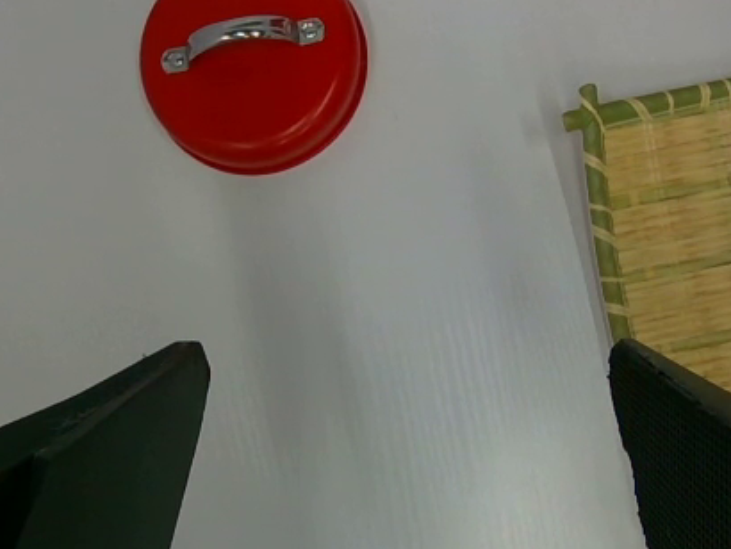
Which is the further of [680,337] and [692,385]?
[680,337]

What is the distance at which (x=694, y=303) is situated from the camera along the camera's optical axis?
0.998ft

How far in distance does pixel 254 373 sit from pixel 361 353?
0.05 meters

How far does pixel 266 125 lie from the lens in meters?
0.32

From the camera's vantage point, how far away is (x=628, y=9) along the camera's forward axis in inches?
12.72

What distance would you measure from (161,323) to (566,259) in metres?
0.20

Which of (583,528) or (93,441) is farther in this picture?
(583,528)

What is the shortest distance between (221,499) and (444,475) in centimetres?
10.7

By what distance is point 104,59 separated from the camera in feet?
1.18

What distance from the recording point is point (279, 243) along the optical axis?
1.111ft

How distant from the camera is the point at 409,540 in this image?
320 mm

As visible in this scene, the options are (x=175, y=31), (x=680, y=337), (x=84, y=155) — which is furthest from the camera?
(x=84, y=155)

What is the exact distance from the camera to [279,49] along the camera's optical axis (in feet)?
1.05

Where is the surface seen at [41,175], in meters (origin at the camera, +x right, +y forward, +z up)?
(-0.164, 0.359, 0.050)

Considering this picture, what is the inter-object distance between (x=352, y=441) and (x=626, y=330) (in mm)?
135

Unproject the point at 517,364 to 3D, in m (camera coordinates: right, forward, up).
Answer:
(0.070, 0.319, -0.042)

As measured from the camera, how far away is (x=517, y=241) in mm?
323

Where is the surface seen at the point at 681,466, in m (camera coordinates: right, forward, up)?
(0.050, 0.108, -0.031)

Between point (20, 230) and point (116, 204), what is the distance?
5.3cm

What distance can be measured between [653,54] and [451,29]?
96 mm

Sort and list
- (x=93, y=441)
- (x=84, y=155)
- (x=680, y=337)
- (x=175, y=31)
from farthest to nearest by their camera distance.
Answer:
(x=84, y=155) > (x=175, y=31) > (x=680, y=337) > (x=93, y=441)

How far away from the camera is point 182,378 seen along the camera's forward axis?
13.5cm

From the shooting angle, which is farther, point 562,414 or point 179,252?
point 179,252
